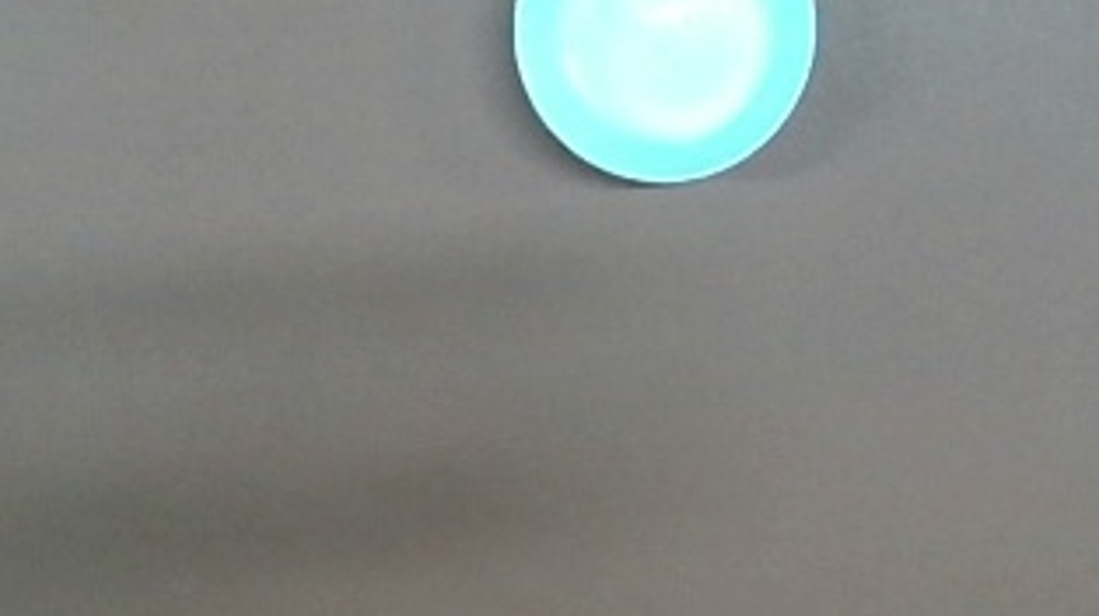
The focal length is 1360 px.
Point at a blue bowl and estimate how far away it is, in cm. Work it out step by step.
Location: (666, 29)
Opposite edges: (512, 29), (817, 29)
Size in the image = 817 - 512 = 305 px
Real size ≈ 12.5 cm
Distance = focal length · real size / size in the image = 1360 · 12.5 / 305 = 55.7 cm
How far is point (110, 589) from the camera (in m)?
0.63
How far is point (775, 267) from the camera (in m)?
0.60
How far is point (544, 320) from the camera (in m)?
0.60
